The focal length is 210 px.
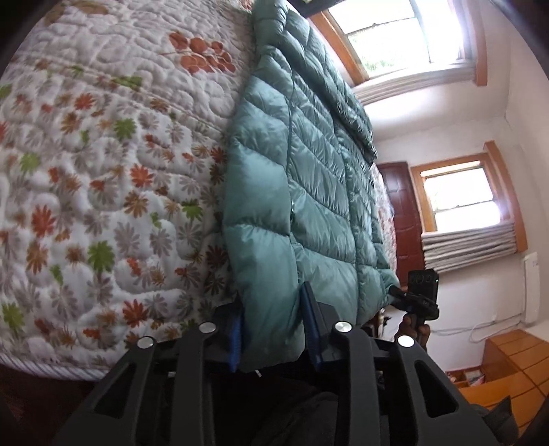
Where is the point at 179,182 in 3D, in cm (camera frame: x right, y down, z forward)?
(-5.2, -2.8, 10.6)

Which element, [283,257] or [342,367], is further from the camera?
[283,257]

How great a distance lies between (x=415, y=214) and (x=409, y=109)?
1.42m

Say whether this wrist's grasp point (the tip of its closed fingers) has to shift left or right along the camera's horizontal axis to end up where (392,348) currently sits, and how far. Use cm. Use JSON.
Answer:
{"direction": "right", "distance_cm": 4.9}

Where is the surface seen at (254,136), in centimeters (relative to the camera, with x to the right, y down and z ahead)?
(-1.3, -6.9, 13.7)

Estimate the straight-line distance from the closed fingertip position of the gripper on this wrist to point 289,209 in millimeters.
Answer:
54

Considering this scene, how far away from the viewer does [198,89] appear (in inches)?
4.79

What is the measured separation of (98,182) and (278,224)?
10.3 cm

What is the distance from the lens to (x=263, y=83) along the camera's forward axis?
0.17 metres

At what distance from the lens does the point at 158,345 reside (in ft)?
0.22

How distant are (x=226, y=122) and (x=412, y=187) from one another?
292.6 centimetres

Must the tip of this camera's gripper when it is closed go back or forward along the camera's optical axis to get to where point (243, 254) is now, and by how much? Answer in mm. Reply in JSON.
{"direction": "back", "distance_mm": 28}

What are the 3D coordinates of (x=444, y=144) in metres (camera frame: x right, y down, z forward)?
(2.480, -1.300, 2.111)

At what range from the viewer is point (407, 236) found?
2.21 m

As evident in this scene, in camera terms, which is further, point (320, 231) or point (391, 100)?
point (391, 100)

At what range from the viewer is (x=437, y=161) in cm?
218.6

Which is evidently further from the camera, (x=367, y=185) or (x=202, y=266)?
(x=367, y=185)

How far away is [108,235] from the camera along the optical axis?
7.2 cm

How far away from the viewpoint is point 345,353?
2.65 inches

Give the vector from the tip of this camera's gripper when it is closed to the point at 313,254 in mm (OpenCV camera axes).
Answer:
(31, -18, 30)

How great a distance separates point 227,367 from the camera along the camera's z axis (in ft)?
0.21

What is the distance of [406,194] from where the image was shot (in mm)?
2343

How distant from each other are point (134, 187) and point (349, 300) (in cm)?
19.7

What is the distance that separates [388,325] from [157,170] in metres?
2.83

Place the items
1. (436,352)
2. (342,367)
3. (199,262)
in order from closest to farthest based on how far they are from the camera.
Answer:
(342,367) < (199,262) < (436,352)

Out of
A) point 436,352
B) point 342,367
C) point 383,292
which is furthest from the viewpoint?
point 436,352

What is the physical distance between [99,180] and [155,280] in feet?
0.18
